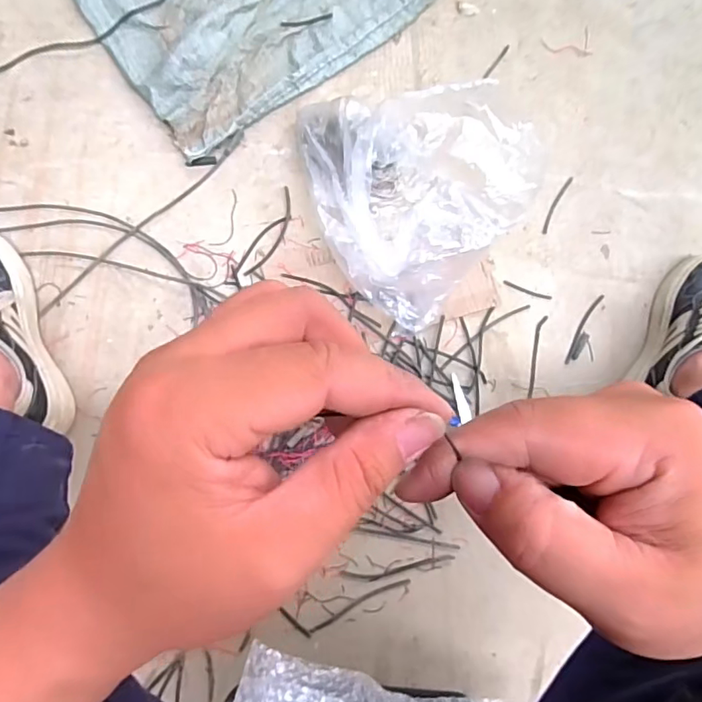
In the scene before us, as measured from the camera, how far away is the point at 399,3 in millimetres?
744

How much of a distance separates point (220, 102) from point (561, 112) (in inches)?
19.16

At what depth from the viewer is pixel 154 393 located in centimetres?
12.5

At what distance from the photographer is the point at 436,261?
58.4cm

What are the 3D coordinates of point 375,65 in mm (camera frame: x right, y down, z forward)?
(34, -405, 737)

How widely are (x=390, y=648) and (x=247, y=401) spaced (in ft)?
2.097

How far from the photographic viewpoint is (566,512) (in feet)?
0.464

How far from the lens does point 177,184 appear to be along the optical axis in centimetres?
68.3

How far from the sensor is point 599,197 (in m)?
0.746

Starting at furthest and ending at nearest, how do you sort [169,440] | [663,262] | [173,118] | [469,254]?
[663,262], [173,118], [469,254], [169,440]

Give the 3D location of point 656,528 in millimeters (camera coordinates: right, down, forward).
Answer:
(84, 49, 143)

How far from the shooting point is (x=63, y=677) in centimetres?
14.0

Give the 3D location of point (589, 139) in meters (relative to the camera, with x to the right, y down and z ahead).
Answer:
(0.349, -0.310, 0.759)

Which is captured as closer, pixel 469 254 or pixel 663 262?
pixel 469 254

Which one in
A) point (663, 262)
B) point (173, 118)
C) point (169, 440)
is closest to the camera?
point (169, 440)

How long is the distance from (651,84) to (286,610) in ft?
2.974

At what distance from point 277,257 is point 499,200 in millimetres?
287

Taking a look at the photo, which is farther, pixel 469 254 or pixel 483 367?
pixel 483 367

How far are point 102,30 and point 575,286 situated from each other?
728 millimetres

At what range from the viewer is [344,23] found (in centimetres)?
73.1

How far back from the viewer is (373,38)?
73.2cm

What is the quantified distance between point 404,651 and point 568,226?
61.3cm
